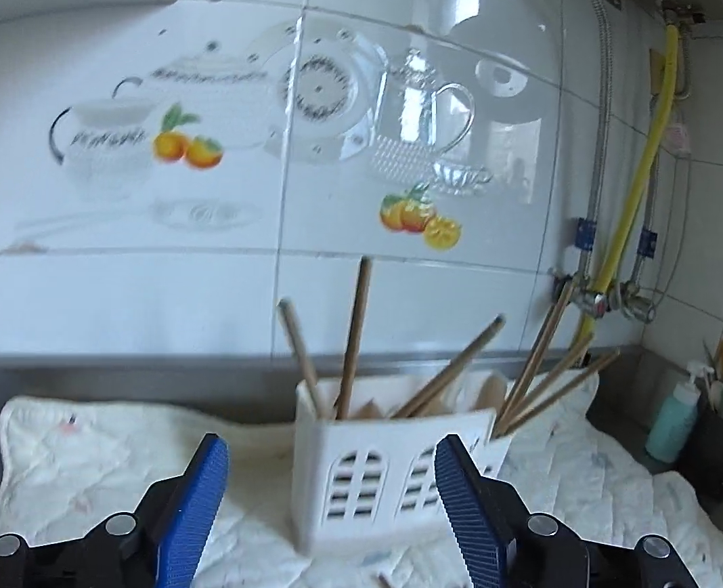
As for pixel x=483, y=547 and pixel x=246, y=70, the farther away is pixel x=246, y=70.
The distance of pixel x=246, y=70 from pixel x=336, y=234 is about 19 cm.
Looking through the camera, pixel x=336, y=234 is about 41 cm away.
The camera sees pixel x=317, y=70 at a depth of 36 cm.
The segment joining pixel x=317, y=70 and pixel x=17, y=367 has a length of 42 cm.
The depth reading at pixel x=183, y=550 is 7 cm.
